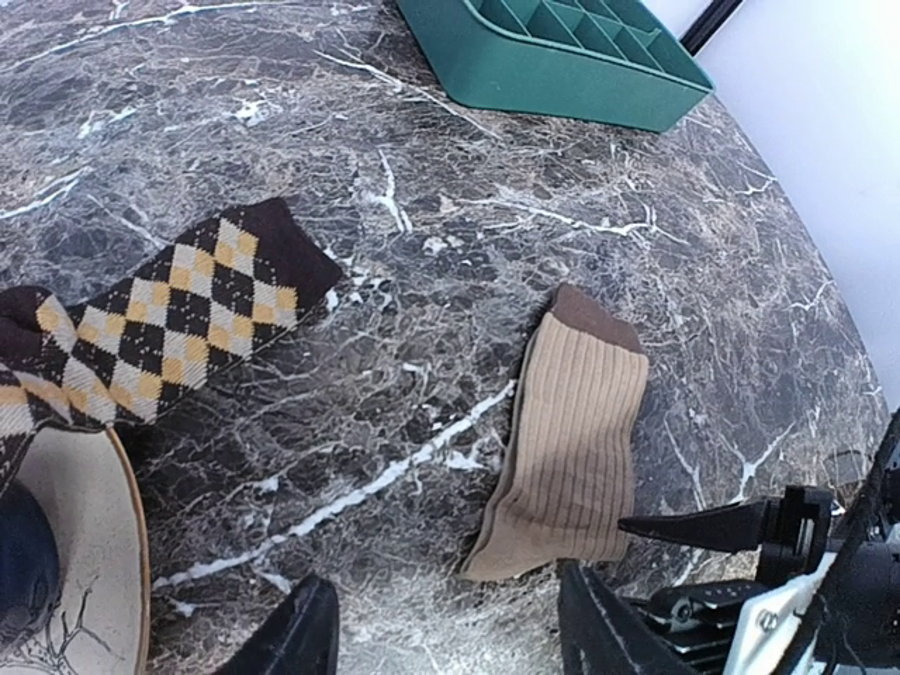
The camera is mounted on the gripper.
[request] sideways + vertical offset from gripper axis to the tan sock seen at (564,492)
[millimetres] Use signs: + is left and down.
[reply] [-66, 91]
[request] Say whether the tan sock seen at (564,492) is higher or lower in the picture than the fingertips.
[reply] higher
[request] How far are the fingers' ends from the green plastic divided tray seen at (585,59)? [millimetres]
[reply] 376
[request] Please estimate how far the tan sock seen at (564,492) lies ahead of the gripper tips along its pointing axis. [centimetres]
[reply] 13.0
